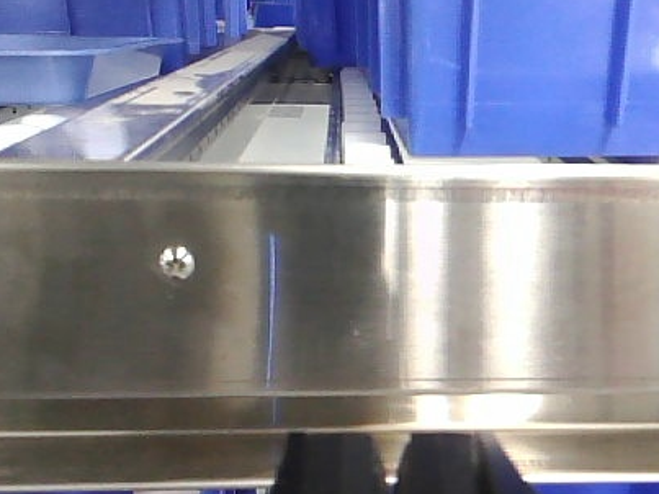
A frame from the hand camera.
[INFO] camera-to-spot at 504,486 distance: 0.09m.
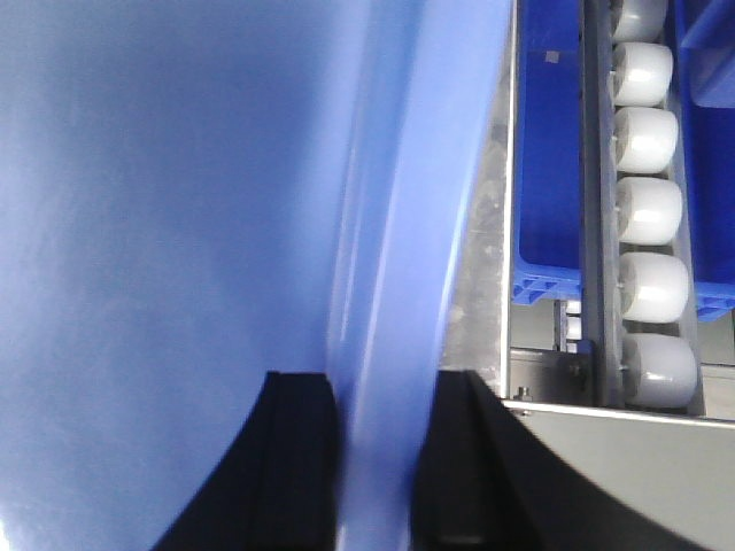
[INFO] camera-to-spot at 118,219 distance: 0.21m.
